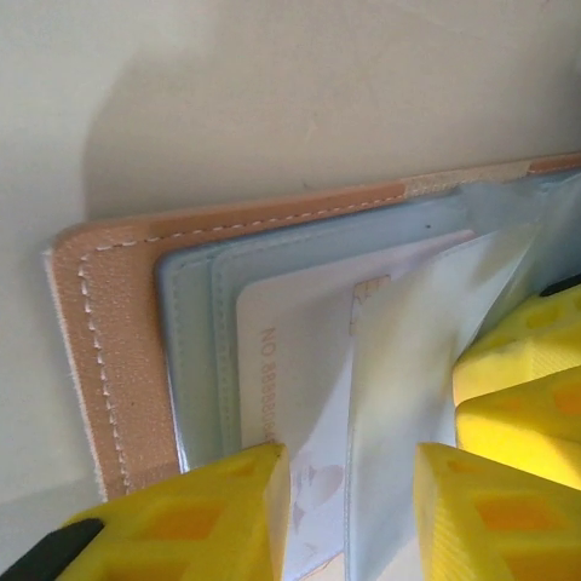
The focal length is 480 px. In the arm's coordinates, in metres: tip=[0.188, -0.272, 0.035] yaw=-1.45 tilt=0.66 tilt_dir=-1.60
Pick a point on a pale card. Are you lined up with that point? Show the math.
Pale card: pixel (300, 351)
Spot straight below the gripper: (317, 431)
Error right in the image ≈ -0.002 m
Error up in the image ≈ 0.023 m
Image right, in the arm's axes = (cos(yaw), sin(yaw)) = (cos(-1.45), sin(-1.45)) = (0.121, -0.993)
Image up, in the arm's axes = (-sin(yaw), cos(yaw)) = (0.993, 0.121)
Move = error right * image right + error up * image up = -0.002 * (0.121, -0.993) + 0.023 * (0.993, 0.121) = (0.023, 0.005) m
Goal = tip + move = (0.188, -0.272) + (0.023, 0.005) = (0.211, -0.267) m
Length of the move = sqrt(0.023^2 + 0.005^2) = 0.024 m
Lined up (within 0.02 m)? 0.024 >= 0.02, so no
